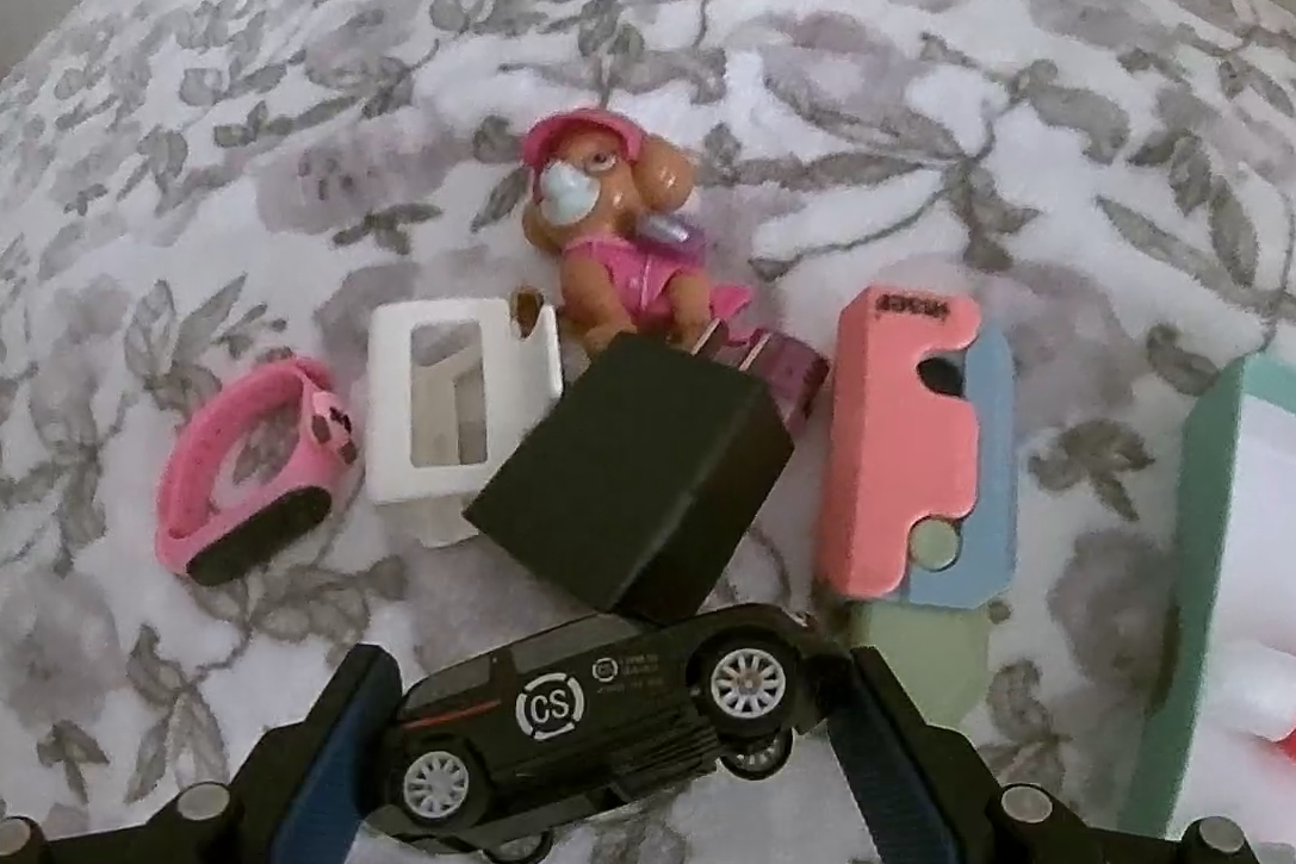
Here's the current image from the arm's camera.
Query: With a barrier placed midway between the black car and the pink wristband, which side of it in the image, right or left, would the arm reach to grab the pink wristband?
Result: left
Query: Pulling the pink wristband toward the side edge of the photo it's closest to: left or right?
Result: left
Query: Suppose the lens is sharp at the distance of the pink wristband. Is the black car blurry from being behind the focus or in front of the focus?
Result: in front of the focus
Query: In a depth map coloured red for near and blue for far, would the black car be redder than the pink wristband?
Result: yes
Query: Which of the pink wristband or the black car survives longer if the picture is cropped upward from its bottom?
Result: the pink wristband
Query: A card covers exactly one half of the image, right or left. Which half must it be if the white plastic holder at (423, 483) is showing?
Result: right
